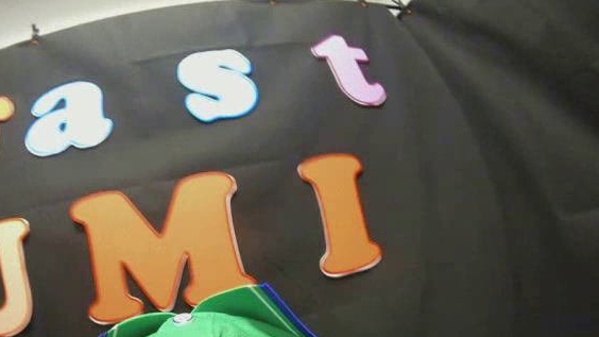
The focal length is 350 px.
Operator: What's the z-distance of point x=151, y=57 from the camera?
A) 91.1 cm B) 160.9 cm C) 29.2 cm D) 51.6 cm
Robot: A
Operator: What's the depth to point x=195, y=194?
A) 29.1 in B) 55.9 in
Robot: A
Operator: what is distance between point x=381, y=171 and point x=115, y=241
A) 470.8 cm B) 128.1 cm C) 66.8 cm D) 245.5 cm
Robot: C
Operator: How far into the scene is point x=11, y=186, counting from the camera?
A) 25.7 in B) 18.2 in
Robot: A
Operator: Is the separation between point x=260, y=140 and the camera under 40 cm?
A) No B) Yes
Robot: A
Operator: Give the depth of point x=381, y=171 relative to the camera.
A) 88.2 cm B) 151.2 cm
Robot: A
